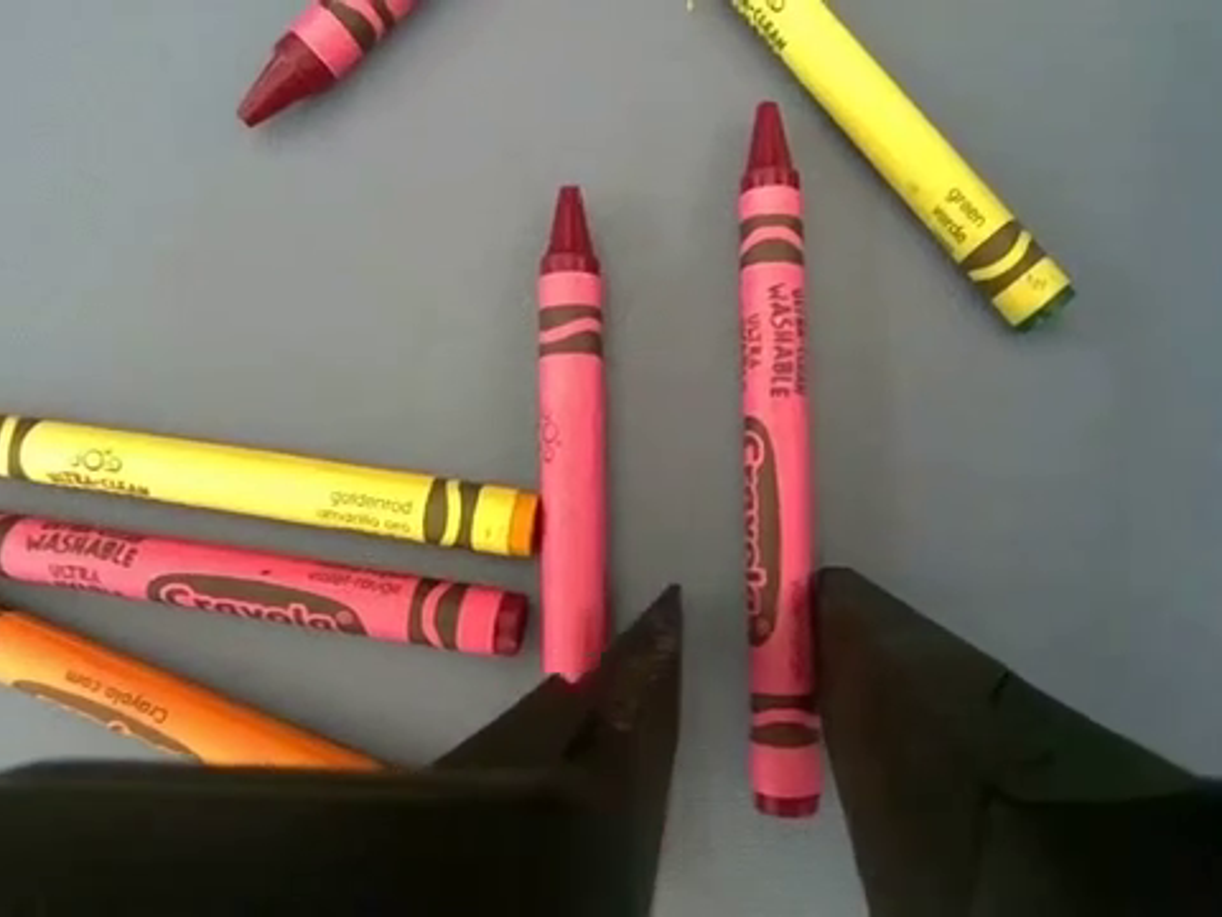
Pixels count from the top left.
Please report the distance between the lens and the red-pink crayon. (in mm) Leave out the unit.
102

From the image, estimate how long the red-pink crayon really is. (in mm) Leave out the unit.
91

